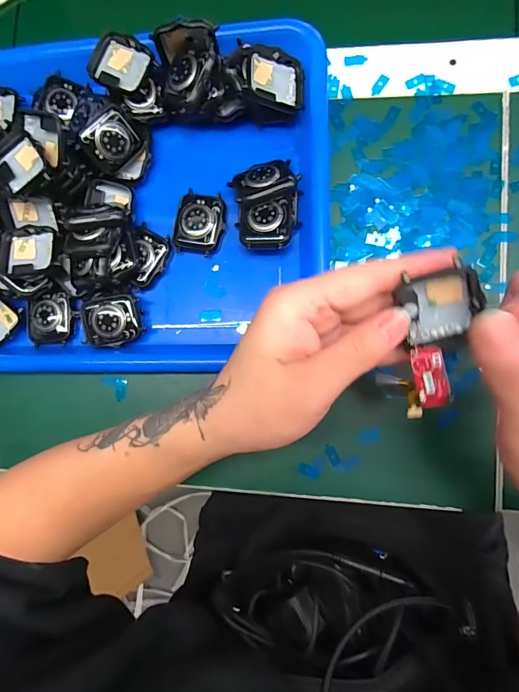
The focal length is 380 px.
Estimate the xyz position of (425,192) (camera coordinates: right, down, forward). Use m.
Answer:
(0.122, -0.113, 0.280)

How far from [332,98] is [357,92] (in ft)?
0.063

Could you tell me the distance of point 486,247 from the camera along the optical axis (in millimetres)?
271

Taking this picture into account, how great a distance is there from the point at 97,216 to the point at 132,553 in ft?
3.014

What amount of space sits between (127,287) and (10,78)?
7.89 inches

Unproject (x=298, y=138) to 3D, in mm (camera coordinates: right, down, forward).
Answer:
(29, -156, 286)

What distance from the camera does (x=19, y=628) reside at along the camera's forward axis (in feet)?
0.745

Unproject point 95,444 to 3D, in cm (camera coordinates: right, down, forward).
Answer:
(-10.0, 6.0, 23.1)

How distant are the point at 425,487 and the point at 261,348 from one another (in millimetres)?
180

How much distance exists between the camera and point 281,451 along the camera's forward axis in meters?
0.283

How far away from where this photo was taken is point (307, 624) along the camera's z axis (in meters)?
0.330

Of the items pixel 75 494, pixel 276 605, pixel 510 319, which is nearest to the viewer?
pixel 510 319

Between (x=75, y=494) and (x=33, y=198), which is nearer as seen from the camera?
(x=75, y=494)

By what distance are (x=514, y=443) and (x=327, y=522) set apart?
253 millimetres

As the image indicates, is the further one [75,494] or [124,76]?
[124,76]

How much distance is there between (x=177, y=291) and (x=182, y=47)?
6.91 inches

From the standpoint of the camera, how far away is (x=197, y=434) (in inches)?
7.83

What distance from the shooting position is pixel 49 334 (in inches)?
11.79

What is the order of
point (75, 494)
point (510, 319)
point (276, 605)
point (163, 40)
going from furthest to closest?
point (276, 605) → point (163, 40) → point (75, 494) → point (510, 319)

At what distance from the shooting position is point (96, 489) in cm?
23.3

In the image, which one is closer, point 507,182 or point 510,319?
point 510,319

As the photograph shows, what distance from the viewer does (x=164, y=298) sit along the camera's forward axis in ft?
0.983

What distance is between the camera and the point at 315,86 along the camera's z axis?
0.268 metres
